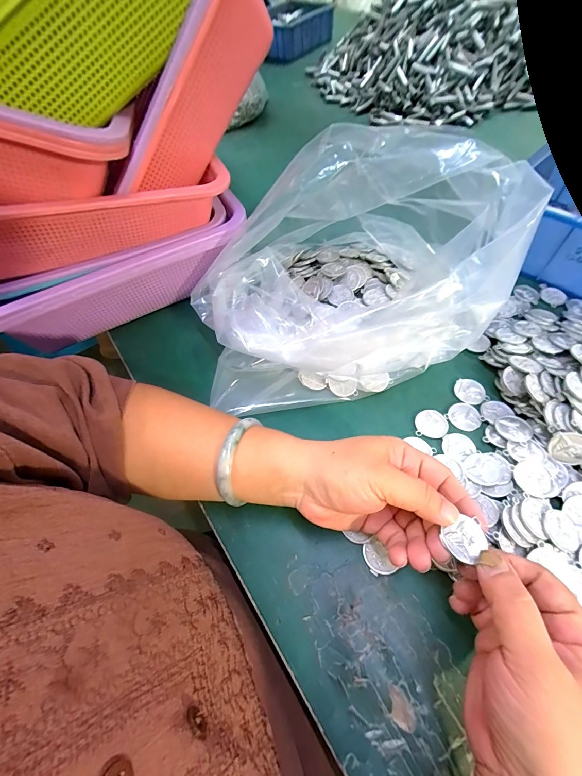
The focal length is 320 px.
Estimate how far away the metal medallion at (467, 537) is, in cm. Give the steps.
Endpoints: (449, 525), (476, 563)
Actual size: about 2.9 cm
Apparent size = sqrt((476 - 449)^2 + (563 - 525)^2) = 47 px
Distance from the camera = focal length * actual size / apparent size = 320 * 2.9 / 47 = 19.7 cm
